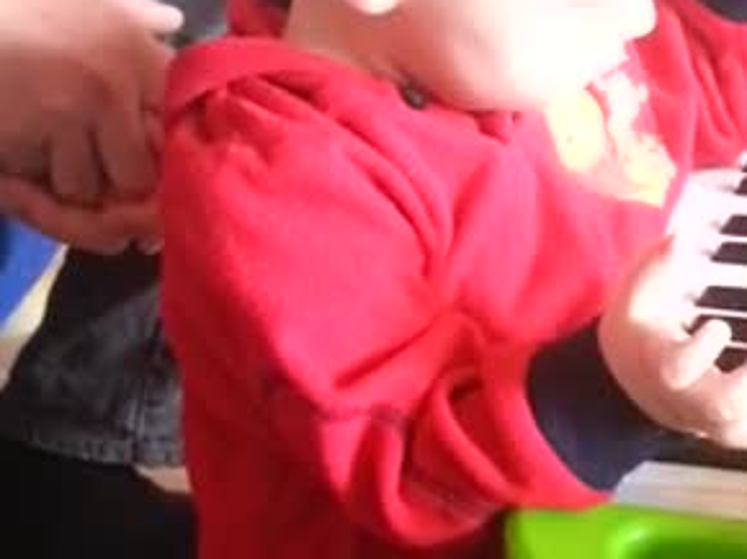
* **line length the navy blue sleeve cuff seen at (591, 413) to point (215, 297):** 0.18 m.
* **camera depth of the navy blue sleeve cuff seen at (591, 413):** 1.58 m.
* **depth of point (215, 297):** 1.60 m.
